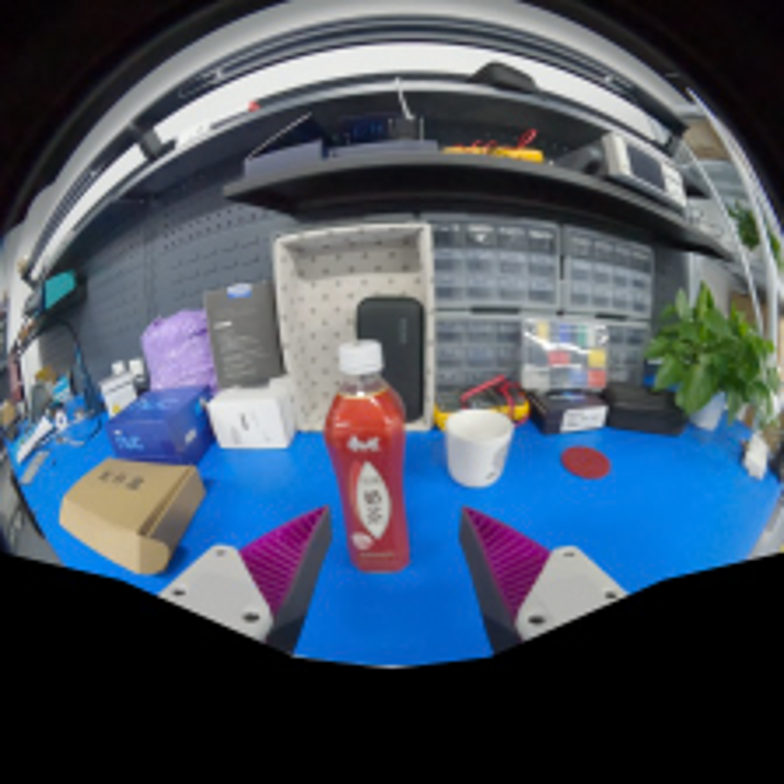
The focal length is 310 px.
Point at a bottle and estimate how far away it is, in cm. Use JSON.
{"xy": [365, 421], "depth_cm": 20.5}
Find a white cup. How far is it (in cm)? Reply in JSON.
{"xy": [474, 446], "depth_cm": 35.1}
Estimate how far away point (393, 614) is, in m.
0.223
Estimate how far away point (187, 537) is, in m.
0.294
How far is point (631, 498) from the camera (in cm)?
30.7
